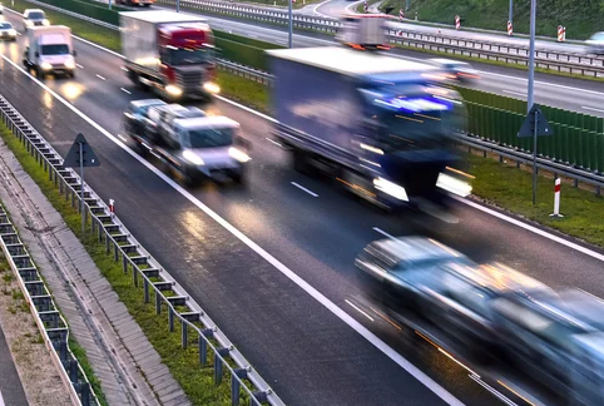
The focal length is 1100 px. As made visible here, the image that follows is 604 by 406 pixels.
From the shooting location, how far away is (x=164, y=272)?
22746 mm

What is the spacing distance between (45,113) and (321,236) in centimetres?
2215

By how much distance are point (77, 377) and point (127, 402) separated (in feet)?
3.52

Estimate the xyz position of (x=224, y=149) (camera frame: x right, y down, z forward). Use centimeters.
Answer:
(-226, -156, 3221)

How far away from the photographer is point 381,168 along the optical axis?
90.9 ft

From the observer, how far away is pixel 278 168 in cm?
3424

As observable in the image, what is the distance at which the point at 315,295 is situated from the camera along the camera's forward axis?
22.3 metres

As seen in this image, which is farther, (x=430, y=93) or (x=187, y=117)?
(x=187, y=117)

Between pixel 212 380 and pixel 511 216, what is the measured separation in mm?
12976

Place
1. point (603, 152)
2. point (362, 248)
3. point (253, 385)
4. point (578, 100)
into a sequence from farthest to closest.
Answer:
point (578, 100), point (603, 152), point (362, 248), point (253, 385)

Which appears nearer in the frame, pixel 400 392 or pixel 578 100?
pixel 400 392

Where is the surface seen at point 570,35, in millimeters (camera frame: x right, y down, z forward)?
(18849, -11736, 77580)

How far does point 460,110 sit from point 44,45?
33.6m

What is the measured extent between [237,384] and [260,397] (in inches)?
25.5

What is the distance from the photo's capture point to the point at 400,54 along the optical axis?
65.9m

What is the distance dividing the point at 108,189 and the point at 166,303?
37.3 feet

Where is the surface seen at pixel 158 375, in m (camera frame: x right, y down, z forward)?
(-2.42, 2.91, 18.50)

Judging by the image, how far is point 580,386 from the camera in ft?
46.4

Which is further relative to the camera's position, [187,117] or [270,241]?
[187,117]

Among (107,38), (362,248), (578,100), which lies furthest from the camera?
(107,38)

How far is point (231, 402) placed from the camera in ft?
55.6

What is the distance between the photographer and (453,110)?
91.2 ft

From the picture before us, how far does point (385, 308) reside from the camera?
19571 mm
